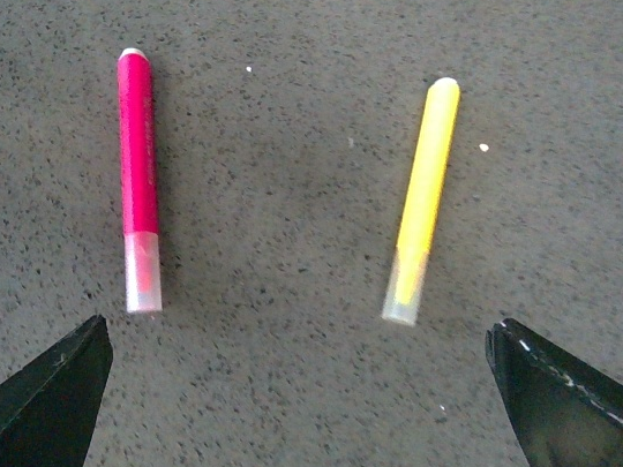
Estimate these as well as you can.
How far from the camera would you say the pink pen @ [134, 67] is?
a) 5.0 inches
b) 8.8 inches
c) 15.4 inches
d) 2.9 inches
b)
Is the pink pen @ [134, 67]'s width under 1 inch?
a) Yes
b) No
a)
